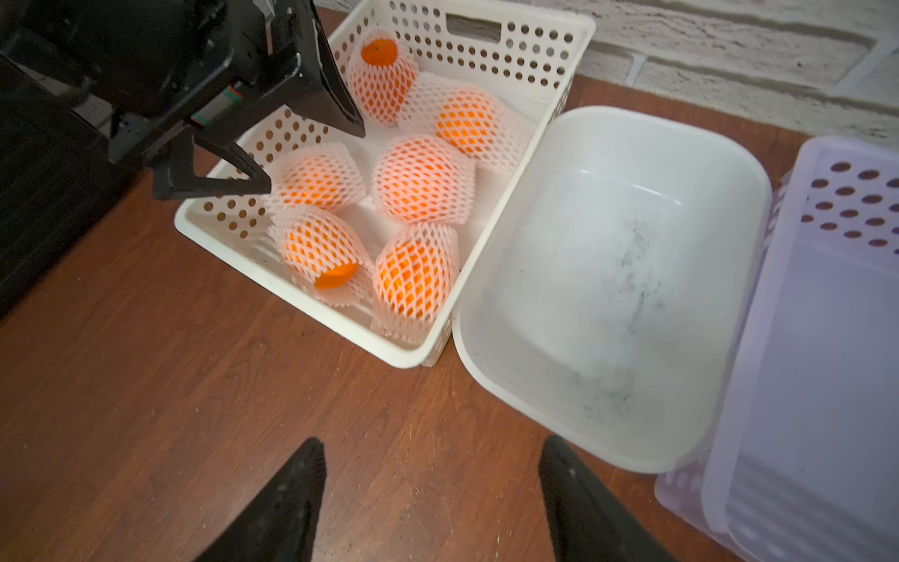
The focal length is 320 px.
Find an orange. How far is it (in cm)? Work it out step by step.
Location: (466, 123)
Opposite edges: (445, 104), (495, 136)
Span in the image = sqrt((495 - 445)**2 + (136 - 104)**2) = 59 px
Actual span ~ 5.9 cm
Distance = focal length * actual span / span in the image = 320 * 5.9 / 59 = 32.0 cm
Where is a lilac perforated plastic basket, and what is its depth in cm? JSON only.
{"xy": [791, 490], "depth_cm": 20.7}
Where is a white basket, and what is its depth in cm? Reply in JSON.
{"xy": [526, 53], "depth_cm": 34.2}
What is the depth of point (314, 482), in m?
0.088
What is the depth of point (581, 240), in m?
0.291
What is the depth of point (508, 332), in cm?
27.0
